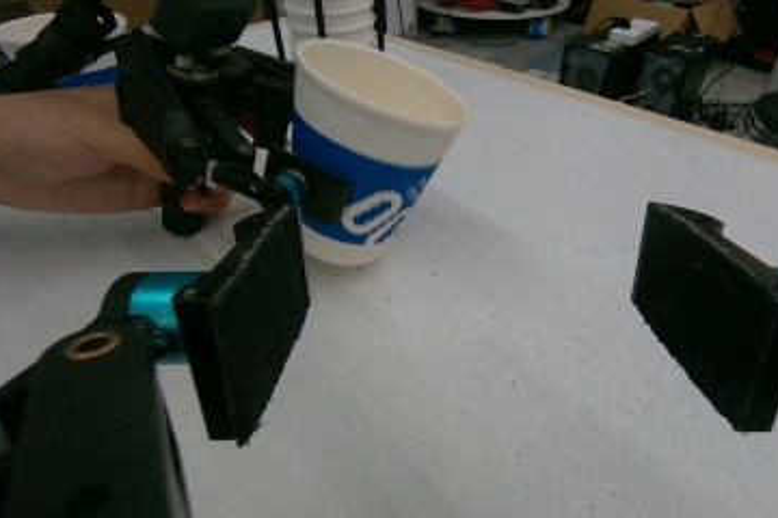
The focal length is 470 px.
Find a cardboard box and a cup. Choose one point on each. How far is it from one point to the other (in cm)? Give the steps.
Cardboard box: pixel (712, 22), depth ≈ 215.9 cm
Cup: pixel (379, 121), depth ≈ 19.3 cm
Offset across the image ≈ 167.0 cm
Depth offset = 215.9 - 19.3 = 196.6 cm
Straight-line distance = sqrt(offset across the image^2 + depth offset^2) = sqrt(167.0^2 + 196.6^2) = 258.0 cm
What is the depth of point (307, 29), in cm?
39.2
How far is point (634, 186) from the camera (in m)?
0.338
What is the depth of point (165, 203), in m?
0.279
